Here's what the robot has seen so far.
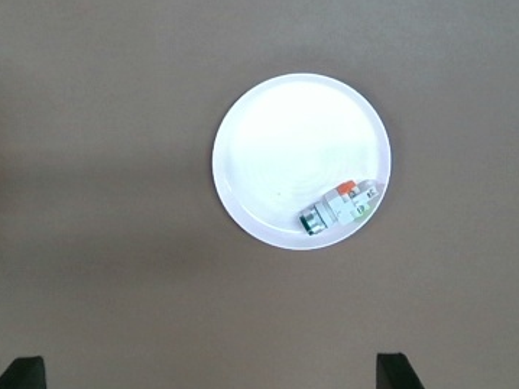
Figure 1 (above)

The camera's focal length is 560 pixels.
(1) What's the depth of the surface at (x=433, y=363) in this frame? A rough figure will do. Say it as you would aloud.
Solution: sixty-four centimetres
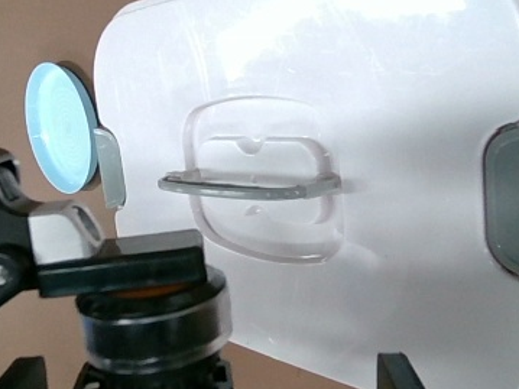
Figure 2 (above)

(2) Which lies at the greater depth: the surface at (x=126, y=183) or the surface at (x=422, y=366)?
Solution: the surface at (x=126, y=183)
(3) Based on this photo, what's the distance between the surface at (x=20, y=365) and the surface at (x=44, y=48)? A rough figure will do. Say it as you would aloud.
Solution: seventy-three centimetres
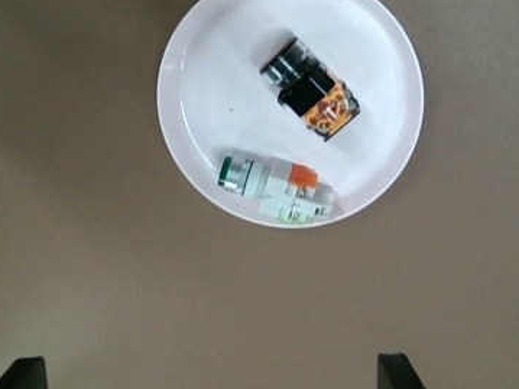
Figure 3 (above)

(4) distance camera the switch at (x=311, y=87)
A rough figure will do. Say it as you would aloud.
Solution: thirty-six centimetres
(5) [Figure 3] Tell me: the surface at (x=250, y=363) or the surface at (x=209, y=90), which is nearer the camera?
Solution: the surface at (x=209, y=90)
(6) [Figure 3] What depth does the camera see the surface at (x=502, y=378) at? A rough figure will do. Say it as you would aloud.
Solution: forty-six centimetres
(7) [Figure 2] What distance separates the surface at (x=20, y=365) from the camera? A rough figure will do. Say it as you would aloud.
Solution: fourteen centimetres
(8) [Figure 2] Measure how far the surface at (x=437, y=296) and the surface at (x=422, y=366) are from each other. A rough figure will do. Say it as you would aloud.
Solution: four centimetres
